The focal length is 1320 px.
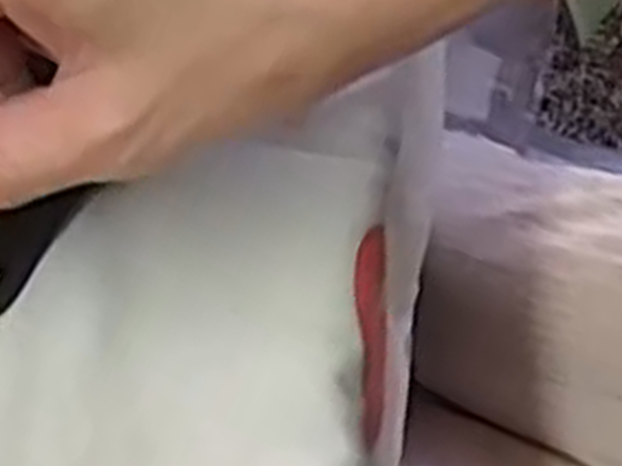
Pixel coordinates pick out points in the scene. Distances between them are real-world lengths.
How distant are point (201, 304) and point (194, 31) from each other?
0.067 metres

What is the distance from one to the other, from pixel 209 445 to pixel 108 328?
0.031 meters

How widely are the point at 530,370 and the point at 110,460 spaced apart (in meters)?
0.252

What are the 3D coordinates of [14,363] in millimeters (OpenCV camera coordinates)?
(-60, 26, 270)

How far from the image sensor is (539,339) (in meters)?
0.479

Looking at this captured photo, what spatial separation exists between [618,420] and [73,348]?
0.262m

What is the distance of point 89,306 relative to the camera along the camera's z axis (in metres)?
0.270

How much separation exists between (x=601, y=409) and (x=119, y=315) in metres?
0.256

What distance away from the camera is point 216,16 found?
0.218 metres

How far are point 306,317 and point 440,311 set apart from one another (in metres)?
0.233

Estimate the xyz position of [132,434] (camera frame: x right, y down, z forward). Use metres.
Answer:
(-0.035, 0.039, 0.262)

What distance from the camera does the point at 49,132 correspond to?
23.1 cm

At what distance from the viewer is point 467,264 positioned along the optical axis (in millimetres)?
486

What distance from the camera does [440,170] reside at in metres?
0.507

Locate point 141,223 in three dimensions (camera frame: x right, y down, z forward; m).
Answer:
(-0.034, -0.002, 0.269)

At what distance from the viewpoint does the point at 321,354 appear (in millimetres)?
265

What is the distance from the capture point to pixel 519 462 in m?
0.508

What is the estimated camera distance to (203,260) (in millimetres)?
267
